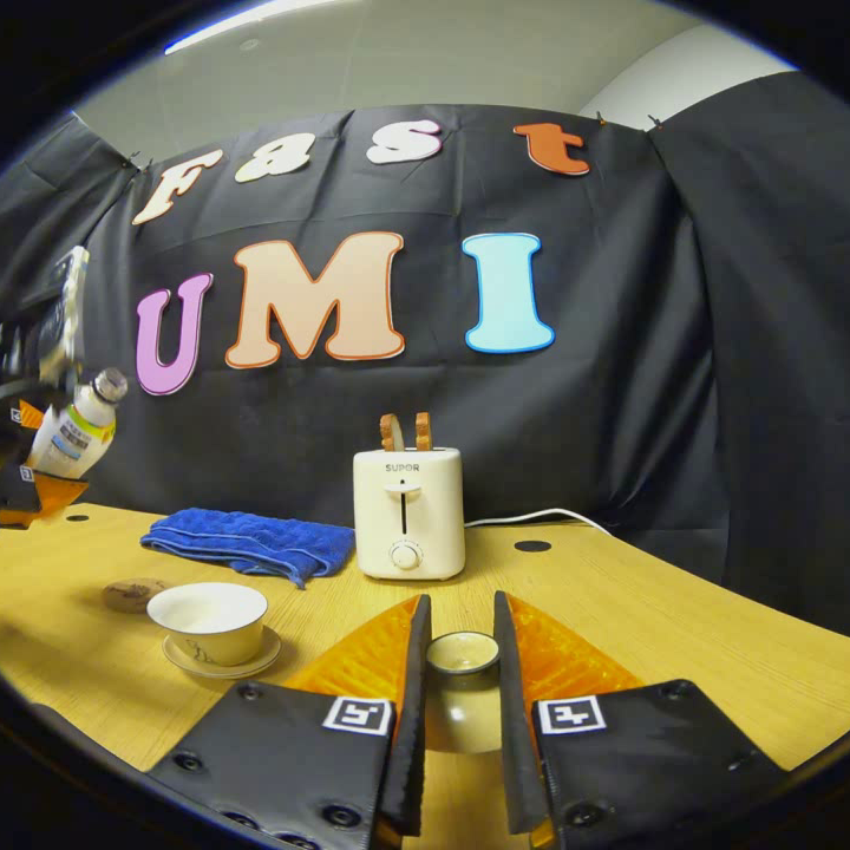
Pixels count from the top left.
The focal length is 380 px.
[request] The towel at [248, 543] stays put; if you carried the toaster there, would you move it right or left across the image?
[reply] Left.
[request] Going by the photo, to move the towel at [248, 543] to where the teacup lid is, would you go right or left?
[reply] Right.
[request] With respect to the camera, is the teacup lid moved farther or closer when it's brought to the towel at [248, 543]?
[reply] Farther.
